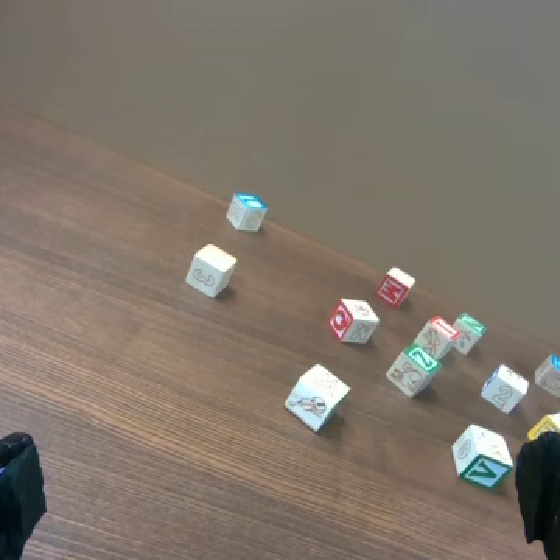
1. Which of the numbered cube @ x=321, y=391 or the green-marked cube @ x=414, y=367 would a right-to-left scan of the image pass over second? Answer in JSON.
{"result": "the numbered cube"}
2. Does the green-marked cube @ x=414, y=367 sit sideways between the numbered cube @ x=321, y=391 and the image's right edge? Answer in JSON.
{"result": "yes"}
